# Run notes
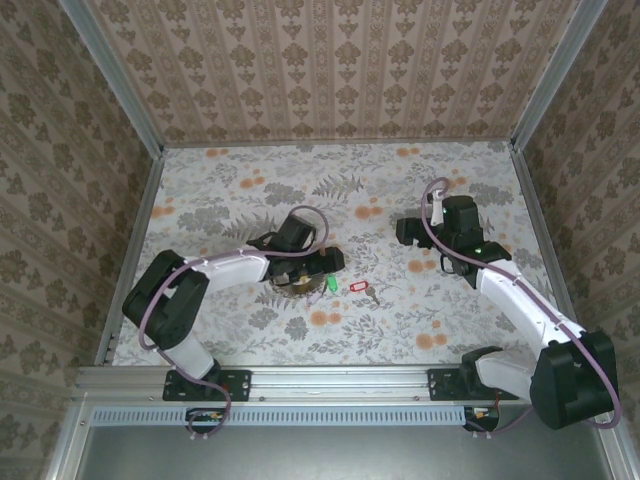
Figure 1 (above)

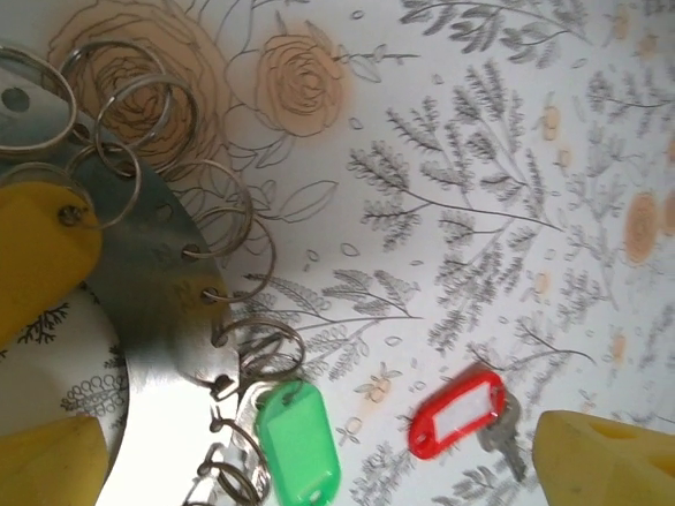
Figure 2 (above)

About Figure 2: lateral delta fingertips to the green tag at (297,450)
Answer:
0.2 inches to the left
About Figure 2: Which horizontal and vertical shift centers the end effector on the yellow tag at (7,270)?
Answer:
2.3 inches to the left and 1.4 inches up
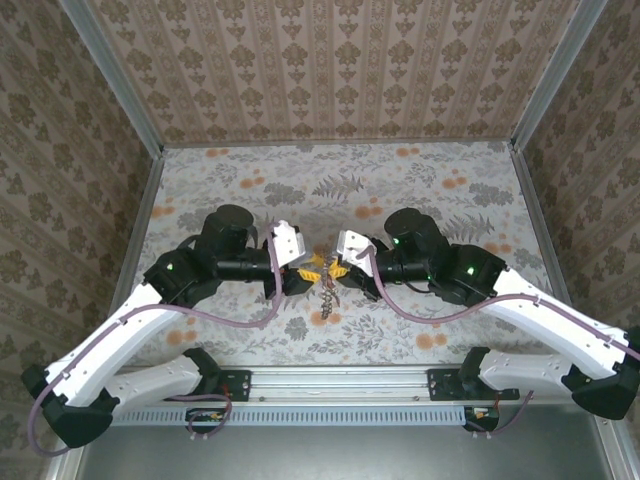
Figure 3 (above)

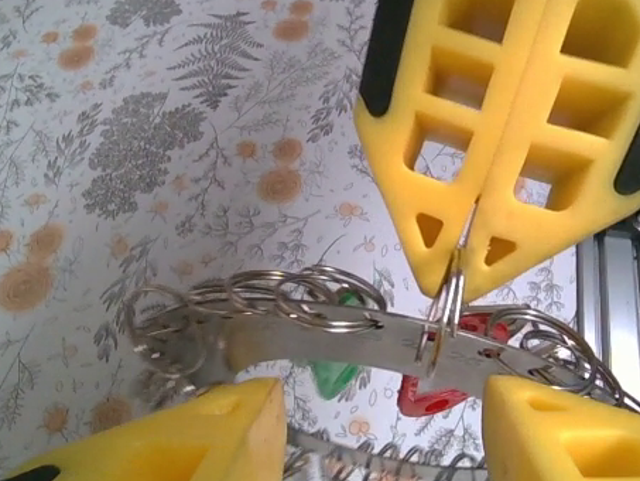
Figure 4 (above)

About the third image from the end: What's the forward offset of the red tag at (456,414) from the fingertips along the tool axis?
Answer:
2.5 inches
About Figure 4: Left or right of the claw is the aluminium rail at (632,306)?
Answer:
right
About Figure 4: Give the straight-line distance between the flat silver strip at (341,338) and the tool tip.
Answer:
0.9 inches
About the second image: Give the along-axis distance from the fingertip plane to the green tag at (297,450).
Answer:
1.0 inches
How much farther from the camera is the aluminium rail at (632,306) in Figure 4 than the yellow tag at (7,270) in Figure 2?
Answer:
13.0 inches
